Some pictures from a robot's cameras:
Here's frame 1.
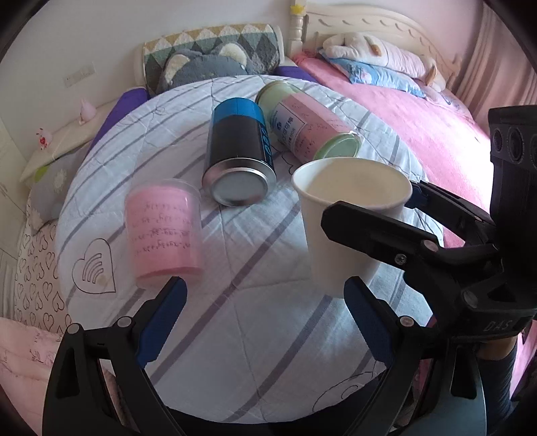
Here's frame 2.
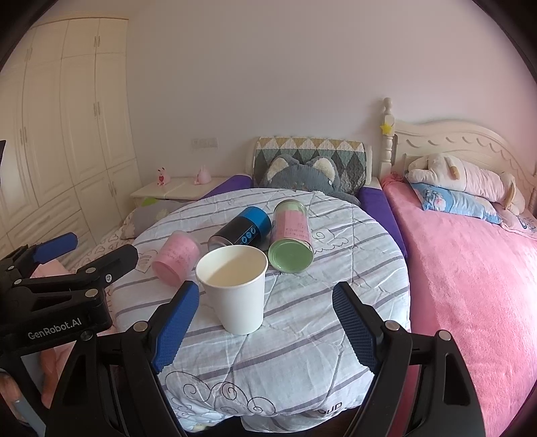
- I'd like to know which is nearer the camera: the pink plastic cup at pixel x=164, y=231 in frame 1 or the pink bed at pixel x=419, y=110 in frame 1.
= pink plastic cup
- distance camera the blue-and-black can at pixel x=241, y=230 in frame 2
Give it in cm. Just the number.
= 32.0
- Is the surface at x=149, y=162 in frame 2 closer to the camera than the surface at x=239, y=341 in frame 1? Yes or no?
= no
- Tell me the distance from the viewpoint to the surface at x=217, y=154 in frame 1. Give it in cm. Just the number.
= 15.8
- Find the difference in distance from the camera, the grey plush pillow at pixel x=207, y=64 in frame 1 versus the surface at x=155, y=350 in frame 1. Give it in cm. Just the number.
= 58.7
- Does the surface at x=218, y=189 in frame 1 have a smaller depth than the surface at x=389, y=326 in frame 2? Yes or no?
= no
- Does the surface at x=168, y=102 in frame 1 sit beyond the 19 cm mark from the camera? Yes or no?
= yes
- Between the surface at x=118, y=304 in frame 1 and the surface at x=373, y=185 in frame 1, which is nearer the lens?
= surface at x=373, y=185 in frame 1
